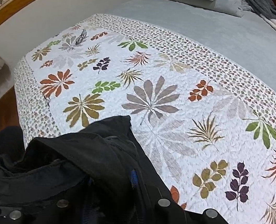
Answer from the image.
Operator: Work out how far the surface at (34, 128) is from the camera's viewpoint.
Robot: 17.9in
Operator: How much is the distance from the quilt at (165, 100) to the surface at (72, 10)?
Robot: 60.2in
Operator: From the viewpoint of this shot, is the quilt at (165, 100) under 10in away? Reply YES or NO.
Robot: NO
Operator: Determine the additional camera distance of the surface at (72, 10) over the surface at (78, 57).
Robot: 25.1in
Operator: hey which is further back, the surface at (96, 109) or the surface at (52, 211)
Robot: the surface at (96, 109)
Operator: how far away is the surface at (96, 109) from the surface at (116, 46)
Robot: 14.2in
Operator: Estimate, in the real 3D scene, the distance from the surface at (34, 128) to the surface at (19, 76).
Robot: 19.0in
Operator: How distant is the surface at (78, 57) from the surface at (52, 211)?
Robot: 28.5in
